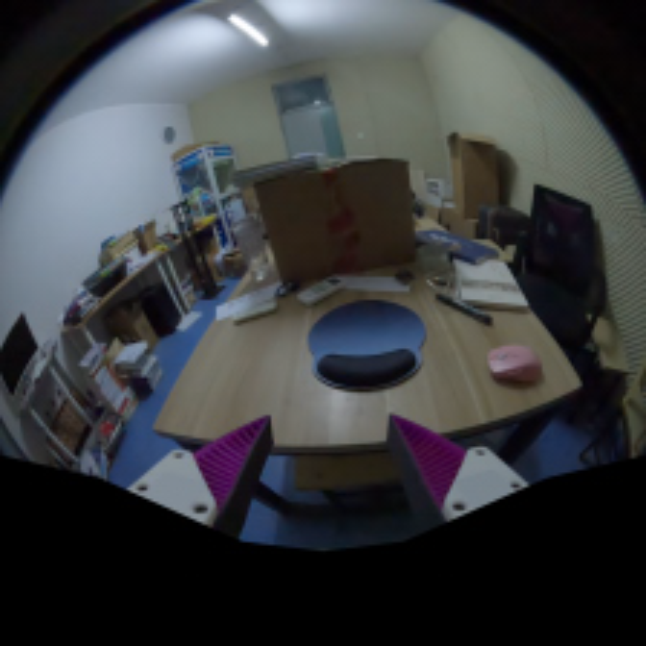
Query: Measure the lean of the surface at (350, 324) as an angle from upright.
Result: About 89°.
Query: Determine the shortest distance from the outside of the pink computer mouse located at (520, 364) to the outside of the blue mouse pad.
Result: About 11.5 cm.
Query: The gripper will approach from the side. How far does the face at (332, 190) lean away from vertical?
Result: About 2°.
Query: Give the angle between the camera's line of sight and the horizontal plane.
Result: About 35°.
